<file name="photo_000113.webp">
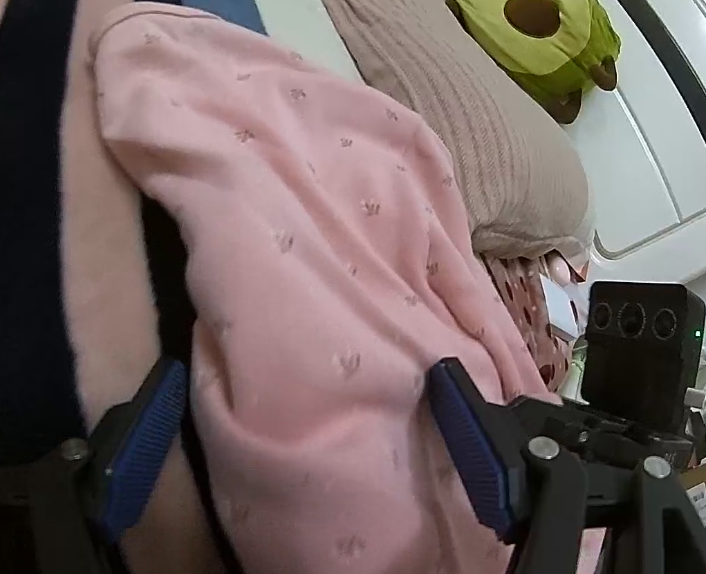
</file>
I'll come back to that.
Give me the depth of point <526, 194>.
29.9 cm

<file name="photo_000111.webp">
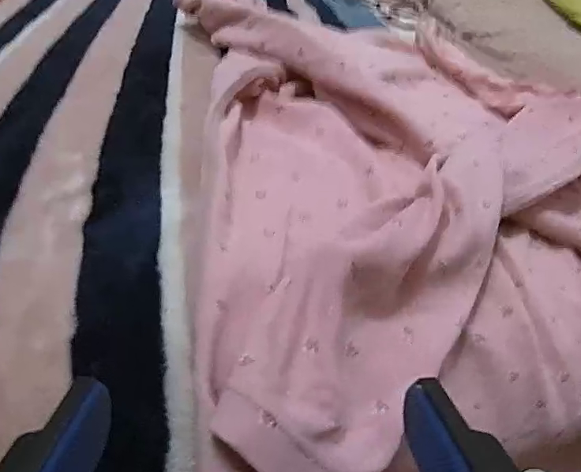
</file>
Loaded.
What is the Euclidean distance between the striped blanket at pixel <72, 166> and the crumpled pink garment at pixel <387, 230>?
15.2 cm

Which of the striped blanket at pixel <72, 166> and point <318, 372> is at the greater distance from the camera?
the striped blanket at pixel <72, 166>

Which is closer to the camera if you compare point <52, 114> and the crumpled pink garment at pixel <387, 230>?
the crumpled pink garment at pixel <387, 230>

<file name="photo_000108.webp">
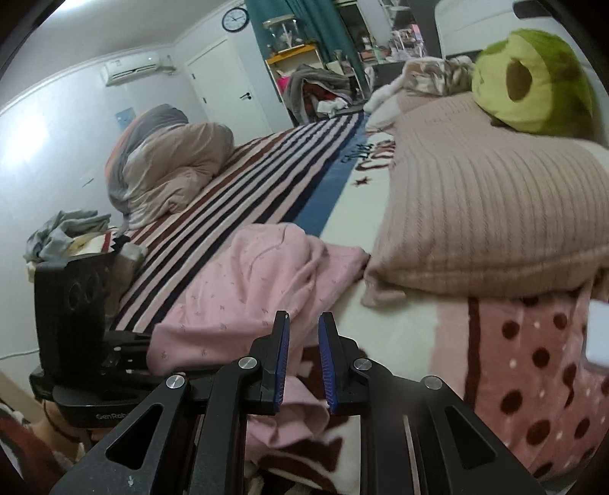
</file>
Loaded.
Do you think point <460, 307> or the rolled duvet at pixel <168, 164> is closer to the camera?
point <460, 307>

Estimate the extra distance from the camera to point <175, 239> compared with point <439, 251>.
37.8 cm

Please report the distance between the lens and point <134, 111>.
190.3 cm

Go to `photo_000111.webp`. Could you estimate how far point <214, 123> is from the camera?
25.5 cm

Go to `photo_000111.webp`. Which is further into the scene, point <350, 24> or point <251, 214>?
point <350, 24>

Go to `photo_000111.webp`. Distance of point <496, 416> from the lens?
19.2 cm

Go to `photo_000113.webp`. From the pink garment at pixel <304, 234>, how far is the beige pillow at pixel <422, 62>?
24.3 cm

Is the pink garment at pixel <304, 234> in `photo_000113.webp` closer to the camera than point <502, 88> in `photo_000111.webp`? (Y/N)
Y

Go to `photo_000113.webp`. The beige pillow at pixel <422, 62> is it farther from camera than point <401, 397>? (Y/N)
Y

